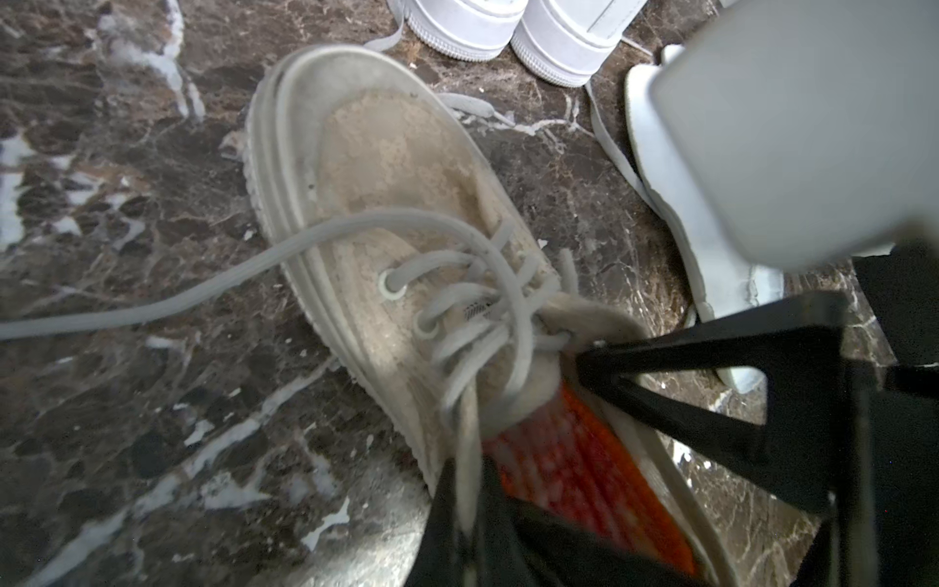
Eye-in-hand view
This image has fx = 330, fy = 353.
Q: In this picture, the shoe located at (569, 33) is left of the gripper or right?
A: Right
Q: distance from camera to the shoe located at (569, 33)? Use inches.
A: 8.2 in
